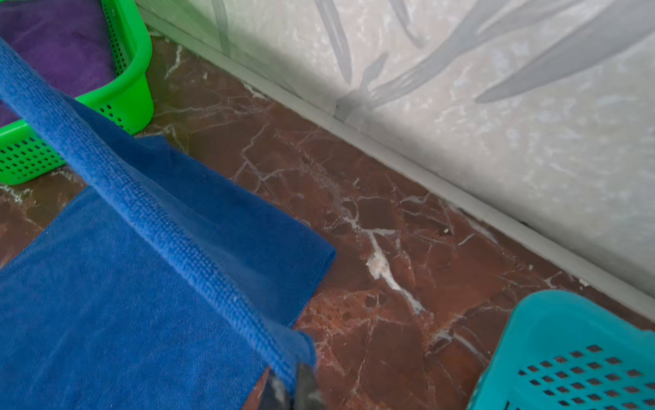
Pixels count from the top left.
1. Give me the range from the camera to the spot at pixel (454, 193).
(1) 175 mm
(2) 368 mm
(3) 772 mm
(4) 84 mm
(2) 368 mm
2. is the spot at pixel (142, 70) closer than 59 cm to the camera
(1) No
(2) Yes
(2) Yes
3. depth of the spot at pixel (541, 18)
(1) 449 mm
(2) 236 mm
(2) 236 mm
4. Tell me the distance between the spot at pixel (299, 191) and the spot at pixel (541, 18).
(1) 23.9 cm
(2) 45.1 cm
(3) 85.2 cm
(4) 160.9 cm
(1) 23.9 cm
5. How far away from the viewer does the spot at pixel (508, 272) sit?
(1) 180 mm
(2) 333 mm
(2) 333 mm
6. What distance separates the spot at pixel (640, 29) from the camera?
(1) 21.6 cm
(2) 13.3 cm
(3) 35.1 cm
(1) 21.6 cm
